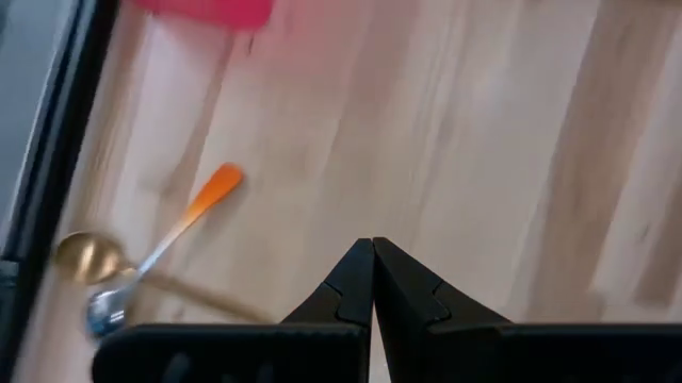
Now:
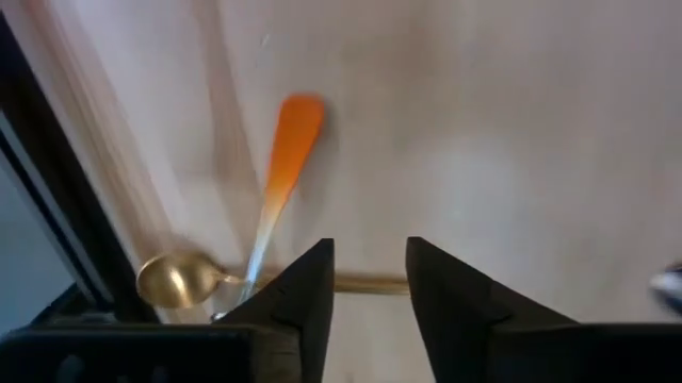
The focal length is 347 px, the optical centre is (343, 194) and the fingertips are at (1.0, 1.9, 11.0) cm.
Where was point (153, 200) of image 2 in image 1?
[111, 193]
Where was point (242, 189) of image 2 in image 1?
[175, 203]
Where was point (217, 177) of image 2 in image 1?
[163, 192]
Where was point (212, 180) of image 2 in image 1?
[158, 194]
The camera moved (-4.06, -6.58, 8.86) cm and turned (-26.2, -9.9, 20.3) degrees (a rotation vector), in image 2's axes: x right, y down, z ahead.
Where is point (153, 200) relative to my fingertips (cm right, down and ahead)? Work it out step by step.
Same point in image 1: (111, 193)
Lens distortion: small
With the camera's turn undone = (111, 193) rotated by (26.2, 9.9, -20.3) degrees = (165, 106)
Shift in y = 106 - 200 = -94 px
Pixels from centre = 106 - 194 = -88 px
Depth = (focal length * move down - pixels from centre * move ahead) / shift = (347 * (-6.58) - (-88) * 8.86) / (-94) = (-2283.26 - (-779.68)) / (-94) = -1503.58 / (-94) = 16.0 cm
Right of the camera = (x - centre x) * depth / focal length = (153 - 343) * 16.0 / 347 = -8.8 cm
Down from the camera = (y - centre y) * depth / focal length = (200 - 194) * 16.0 / 347 = 0.3 cm
Offset = (right, down, depth) - fingertips = (-8.8, 0.3, 16.0) - (1.0, 1.9, 11.0) = (-9.8, -1.6, 5.0) cm
Is that point where the fingertips would close? no
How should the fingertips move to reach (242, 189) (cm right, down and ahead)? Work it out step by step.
Same point in image 1: (175, 203)
Lens distortion: small
With the camera's turn undone = (175, 203) rotated by (26.2, 9.9, -20.3) degrees = (221, 93)
Shift in y = 93 - 189 = -96 px
Pixels from centre = 93 - 194 = -101 px
Depth = (focal length * move down - pixels from centre * move ahead) / shift = (347 * (-6.58) - (-101) * 8.86) / (-96) = (-2283.26 - (-894.86)) / (-96) = -1388.4 / (-96) = 14.5 cm
Right of the camera = (x - centre x) * depth / focal length = (242 - 343) * 14.5 / 347 = -4.2 cm
Down from the camera = (y - centre y) * depth / focal length = (189 - 194) * 14.5 / 347 = -0.2 cm
Offset = (right, down, depth) - fingertips = (-4.2, -0.2, 14.5) - (1.0, 1.9, 11.0) = (-5.2, -2.1, 3.5) cm
Is that point where the fingertips would close? no
